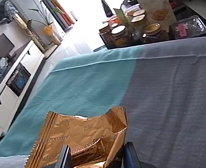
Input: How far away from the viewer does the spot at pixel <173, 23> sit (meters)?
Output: 0.928 m
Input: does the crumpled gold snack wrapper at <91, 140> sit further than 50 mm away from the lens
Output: yes
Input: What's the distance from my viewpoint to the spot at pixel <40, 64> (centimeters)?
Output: 273.7 cm
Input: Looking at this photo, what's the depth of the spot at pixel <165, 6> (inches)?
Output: 35.0 in
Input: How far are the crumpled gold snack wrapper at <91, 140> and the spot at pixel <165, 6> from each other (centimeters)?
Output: 93.7 cm
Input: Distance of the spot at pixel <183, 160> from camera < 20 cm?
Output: yes
